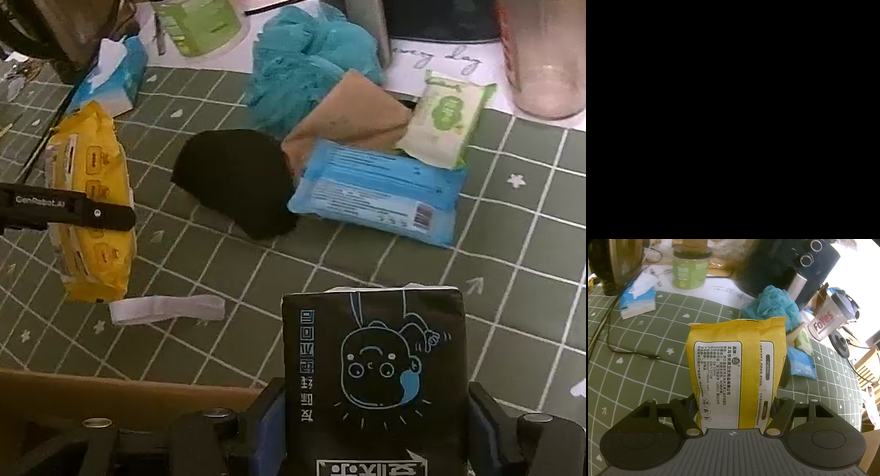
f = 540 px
Question: Need the closer of the cardboard box @ (44, 398) and the black cloth @ (239, 179) to the camera.
Answer: cardboard box

Question: Which is nearer in depth, the black tissue pack @ (376, 376) or the teal bath pouf @ (311, 57)?
Answer: black tissue pack

Question: Of the two, the point at (38, 215) and the small green wipes pack @ (447, 115), which one is farther back?
Answer: small green wipes pack @ (447, 115)

Question: Estimate the camera's range to the blue wipes pack @ (376, 194). In cm, please. Number only.
Answer: 40.0

